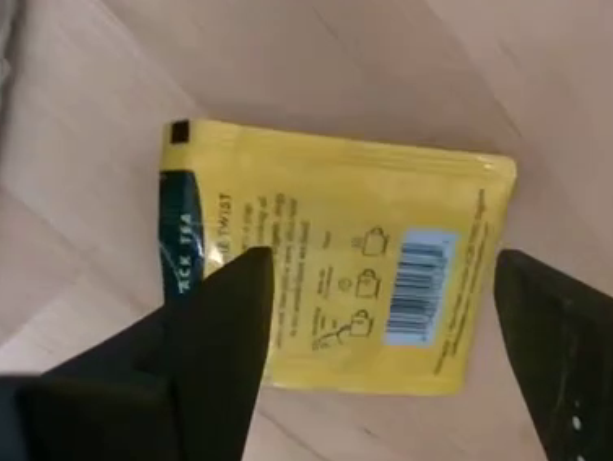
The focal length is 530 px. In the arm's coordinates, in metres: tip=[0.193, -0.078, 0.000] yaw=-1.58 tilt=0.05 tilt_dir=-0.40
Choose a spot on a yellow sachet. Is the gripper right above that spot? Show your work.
Yellow sachet: pixel (376, 217)
Going straight down, the gripper lands at: (380, 260)
Offset right in the picture ≈ -0.001 m
Offset up in the picture ≈ 0.011 m
Picture right, in the arm's axes = (cos(yaw), sin(yaw)) = (cos(-1.58), sin(-1.58)) = (-0.009, -1.000)
Picture up, in the arm's axes = (-sin(yaw), cos(yaw)) = (1.000, -0.009)
Move = offset right × picture right + offset up × picture up = -0.001 × (-0.009, -1.000) + 0.011 × (1.000, -0.009) = (0.011, 0.001) m
Target = tip + move = (0.193, -0.078) + (0.011, 0.001) = (0.204, -0.077) m
Length of the move = √(0.011² + 0.001²) = 0.011 m
Lined up (within 0.02 m)? 0.011 < 0.02, so yes
